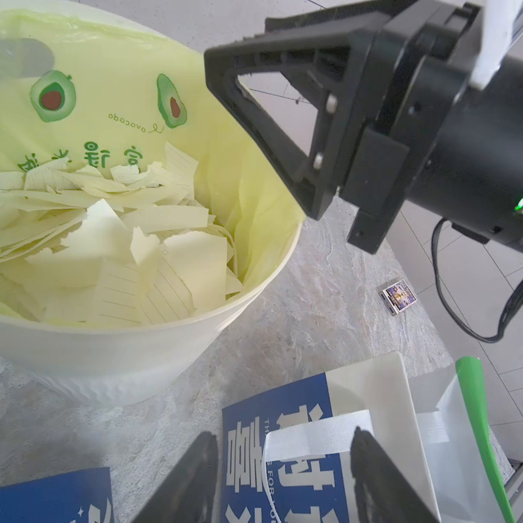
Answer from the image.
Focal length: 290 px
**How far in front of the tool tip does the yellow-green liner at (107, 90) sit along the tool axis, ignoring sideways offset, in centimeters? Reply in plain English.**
The gripper's remaining advance to be level with the yellow-green liner at (107, 90) is 25.0 centimeters.

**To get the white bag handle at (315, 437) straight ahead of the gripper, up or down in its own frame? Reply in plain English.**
To aim directly at the white bag handle at (315, 437), the end effector must shift, in its own frame, down.

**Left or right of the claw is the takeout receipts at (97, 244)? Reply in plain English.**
The lateral correction needed for the takeout receipts at (97, 244) is to the left.

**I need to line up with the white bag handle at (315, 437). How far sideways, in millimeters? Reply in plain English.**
The lateral shift required before the jaws line up with the white bag handle at (315, 437) is 27 millimeters to the right.

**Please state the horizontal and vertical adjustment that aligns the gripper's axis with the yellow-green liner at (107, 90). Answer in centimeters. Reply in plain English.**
Aligning the claw with the yellow-green liner at (107, 90) in the gripper's frame takes 16.5 centimeters to the left and 10.8 centimeters up.

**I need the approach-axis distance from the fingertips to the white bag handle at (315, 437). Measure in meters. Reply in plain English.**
Counting only the direction the gripper points, the white bag handle at (315, 437) is ahead of the jaw tips by 0.115 meters.

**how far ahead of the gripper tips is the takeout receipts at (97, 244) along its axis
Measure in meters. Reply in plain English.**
Depth-wise, along the approach, the takeout receipts at (97, 244) lies in front of the fingers by 0.148 meters.

